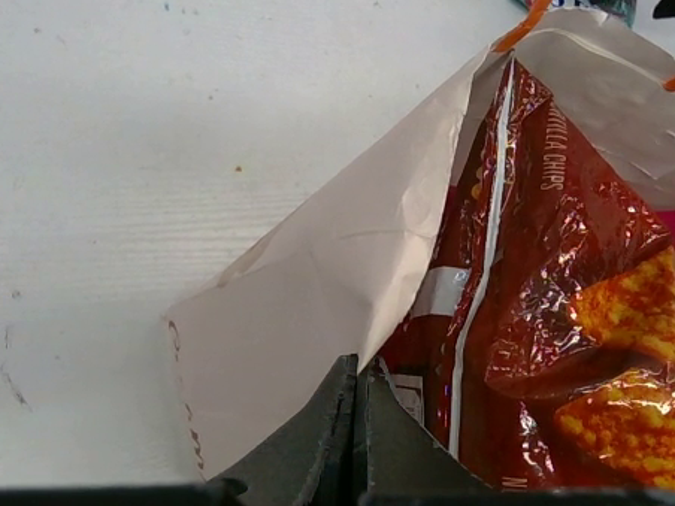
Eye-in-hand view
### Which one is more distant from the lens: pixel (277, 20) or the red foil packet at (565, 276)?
Pixel (277, 20) is deeper.

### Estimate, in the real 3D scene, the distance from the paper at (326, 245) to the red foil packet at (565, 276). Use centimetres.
Straight line: 6.4 cm.

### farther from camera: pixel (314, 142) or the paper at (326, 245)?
That would be pixel (314, 142).

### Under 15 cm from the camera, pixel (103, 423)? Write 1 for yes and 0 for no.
0

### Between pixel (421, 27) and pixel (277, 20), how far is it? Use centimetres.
About 12.2 cm.

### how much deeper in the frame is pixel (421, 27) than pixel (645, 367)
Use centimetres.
It's 32.5 cm deeper.

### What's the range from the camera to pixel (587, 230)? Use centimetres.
Maybe 15.4 cm.

